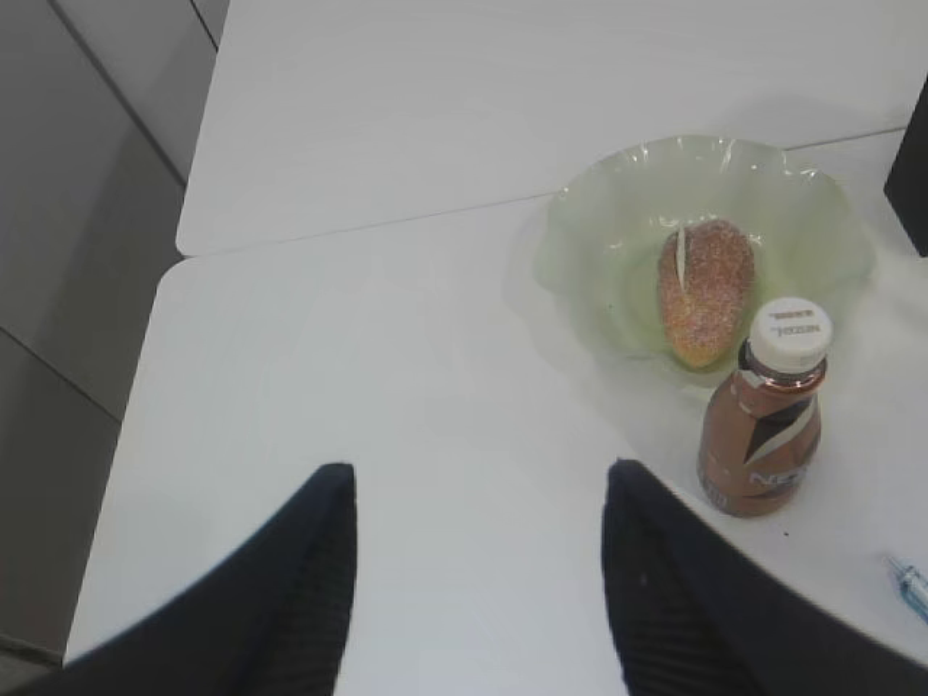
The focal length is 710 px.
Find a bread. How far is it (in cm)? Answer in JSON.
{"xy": [703, 271], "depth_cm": 46.1}
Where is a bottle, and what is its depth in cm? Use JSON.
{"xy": [761, 427], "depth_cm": 34.8}
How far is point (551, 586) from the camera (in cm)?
42.3
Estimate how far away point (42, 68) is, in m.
1.03
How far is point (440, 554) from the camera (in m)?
0.45
